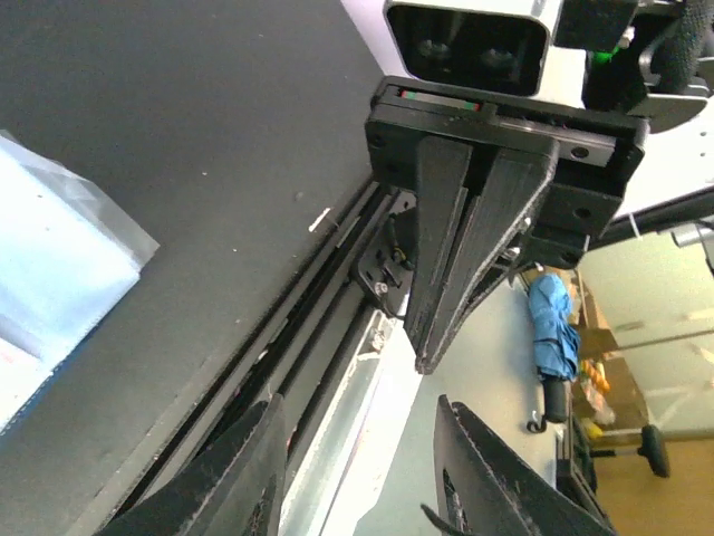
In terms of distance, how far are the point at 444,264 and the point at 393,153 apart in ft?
0.182

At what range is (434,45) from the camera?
0.126m

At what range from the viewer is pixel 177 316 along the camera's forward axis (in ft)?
0.893

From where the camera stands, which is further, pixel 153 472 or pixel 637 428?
pixel 637 428

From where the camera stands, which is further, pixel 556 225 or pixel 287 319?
pixel 287 319

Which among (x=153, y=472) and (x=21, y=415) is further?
(x=153, y=472)

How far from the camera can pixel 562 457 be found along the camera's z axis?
716 mm

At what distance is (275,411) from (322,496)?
269 mm

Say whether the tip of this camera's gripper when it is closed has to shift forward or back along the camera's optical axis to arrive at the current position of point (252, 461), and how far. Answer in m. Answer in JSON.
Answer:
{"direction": "back", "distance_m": 0.027}

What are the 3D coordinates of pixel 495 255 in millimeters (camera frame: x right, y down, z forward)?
(47, -6, 149)

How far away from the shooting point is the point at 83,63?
27.3 cm

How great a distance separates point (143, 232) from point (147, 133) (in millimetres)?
89

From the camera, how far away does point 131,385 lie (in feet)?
0.782

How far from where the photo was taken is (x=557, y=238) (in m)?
0.184

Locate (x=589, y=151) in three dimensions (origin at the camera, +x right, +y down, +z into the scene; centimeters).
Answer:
(8.1, -4.2, 15.2)

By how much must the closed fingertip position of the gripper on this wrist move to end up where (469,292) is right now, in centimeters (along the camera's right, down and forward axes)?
(3.7, -2.6, 5.1)

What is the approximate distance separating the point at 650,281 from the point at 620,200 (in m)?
3.545

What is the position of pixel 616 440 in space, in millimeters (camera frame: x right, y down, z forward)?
(2138, 1394, 3585)

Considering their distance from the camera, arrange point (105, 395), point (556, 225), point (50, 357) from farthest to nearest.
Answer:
point (105, 395), point (50, 357), point (556, 225)

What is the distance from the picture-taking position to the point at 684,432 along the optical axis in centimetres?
337.2

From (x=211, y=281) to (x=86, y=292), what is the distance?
8.7 centimetres

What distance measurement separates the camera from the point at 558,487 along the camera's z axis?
0.672m

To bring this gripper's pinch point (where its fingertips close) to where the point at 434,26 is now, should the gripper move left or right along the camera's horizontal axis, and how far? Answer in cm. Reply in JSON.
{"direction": "right", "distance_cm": 2.0}

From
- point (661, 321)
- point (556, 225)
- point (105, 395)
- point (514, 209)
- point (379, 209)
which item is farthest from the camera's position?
point (661, 321)

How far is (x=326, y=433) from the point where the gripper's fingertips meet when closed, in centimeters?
25.9

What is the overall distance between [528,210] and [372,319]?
0.942 ft

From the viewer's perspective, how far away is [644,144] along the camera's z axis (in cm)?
14.4
